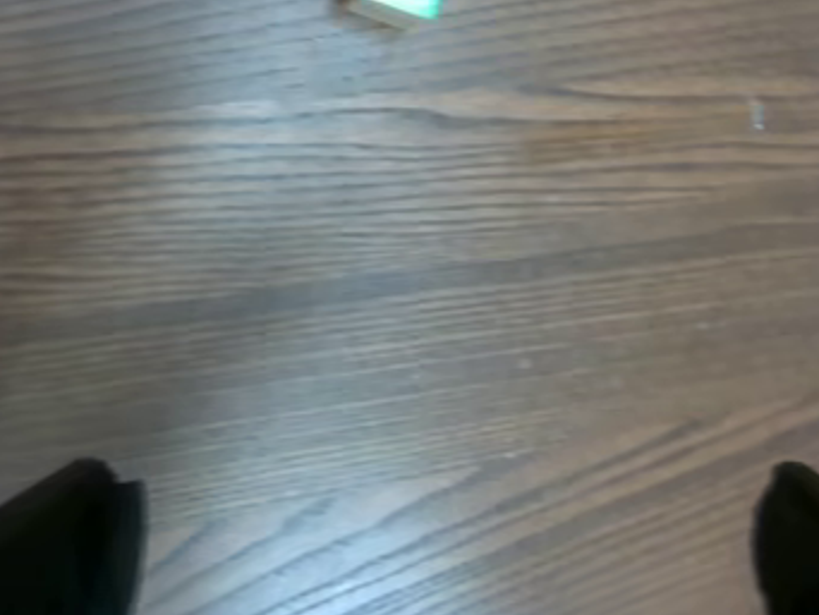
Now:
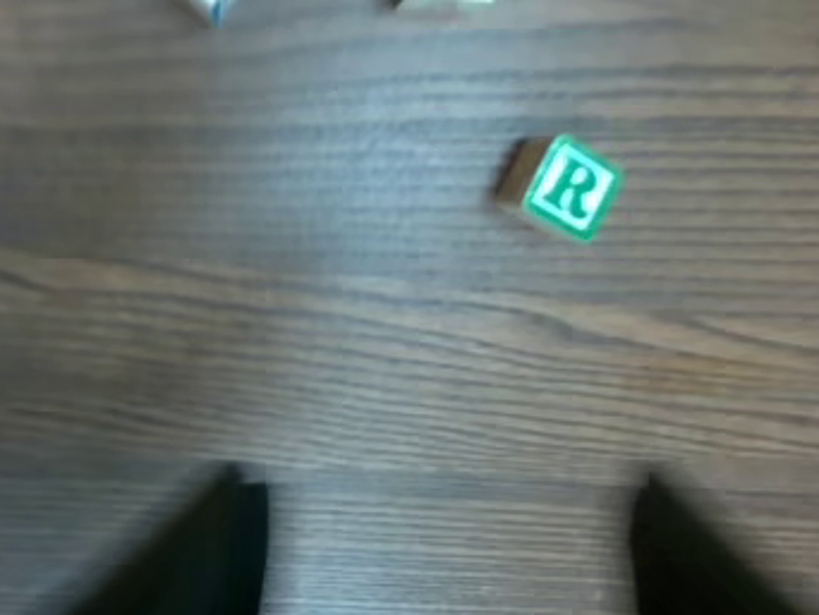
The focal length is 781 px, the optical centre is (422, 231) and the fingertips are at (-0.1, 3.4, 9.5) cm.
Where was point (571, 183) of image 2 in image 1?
out of view
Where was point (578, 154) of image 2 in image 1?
out of view
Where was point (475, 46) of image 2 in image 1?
out of view
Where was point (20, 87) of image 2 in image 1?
out of view
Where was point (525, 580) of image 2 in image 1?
[452, 361]
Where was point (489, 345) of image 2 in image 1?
[368, 147]
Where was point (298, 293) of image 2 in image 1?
[169, 129]
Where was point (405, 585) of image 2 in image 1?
[340, 387]
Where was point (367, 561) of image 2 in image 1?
[298, 371]
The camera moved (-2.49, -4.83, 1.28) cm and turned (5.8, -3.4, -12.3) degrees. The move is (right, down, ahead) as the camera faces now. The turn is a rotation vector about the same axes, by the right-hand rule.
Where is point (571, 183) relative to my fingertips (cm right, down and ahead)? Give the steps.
Match in image 1: out of view, so can't triangulate
Depth ≈ 27.4 cm
Right of the camera = (x - centre x) × depth / focal length = (571 - 422) × 27.4 / 781 = 5.2 cm
Down from the camera = (y - centre y) × depth / focal length = (183 - 231) × 27.4 / 781 = -1.7 cm
From the fingertips = (right, down, depth) - fingertips = (5.2, -1.7, 27.4) - (-0.1, 3.4, 9.5) = (5.3, -5.1, 17.9) cm
Would the fingertips close on that exact spot? no
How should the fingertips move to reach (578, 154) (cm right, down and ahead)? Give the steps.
Match in image 1: out of view, so can't triangulate
Depth ≈ 27.4 cm
Right of the camera = (x - centre x) × depth / focal length = (578 - 422) × 27.4 / 781 = 5.5 cm
Down from the camera = (y - centre y) × depth / focal length = (154 - 231) × 27.4 / 781 = -2.7 cm
From the fingertips = (right, down, depth) - fingertips = (5.5, -2.7, 27.4) - (-0.1, 3.4, 9.5) = (5.6, -6.1, 17.9) cm
Would the fingertips close on that exact spot? no
